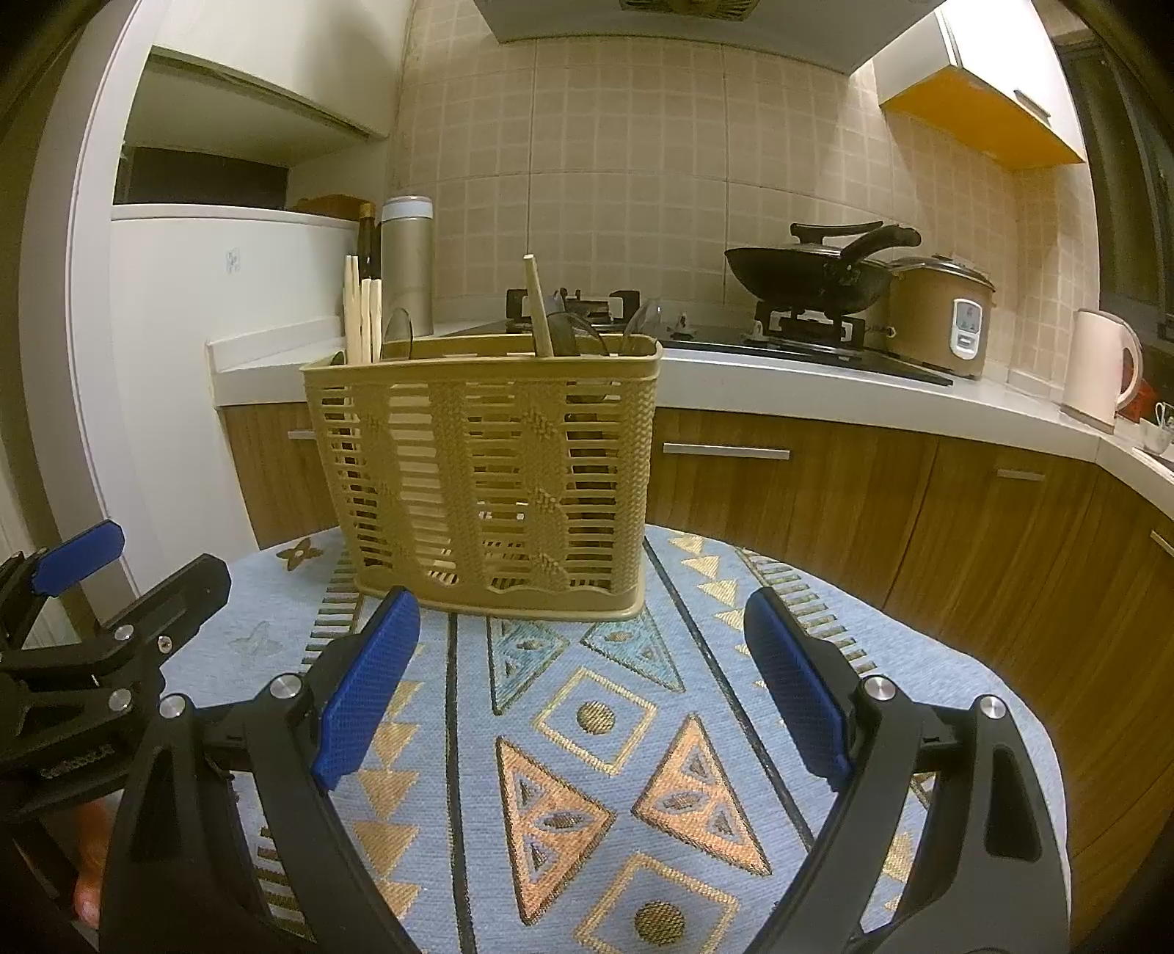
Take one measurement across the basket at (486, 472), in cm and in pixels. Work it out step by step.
True size ≈ 16.4 cm
Opposite edges: (482, 336), (482, 613)
Apparent size = 613 − 336 = 277 px
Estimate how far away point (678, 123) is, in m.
0.780
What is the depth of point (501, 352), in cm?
25.8
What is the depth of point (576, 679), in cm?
20.8
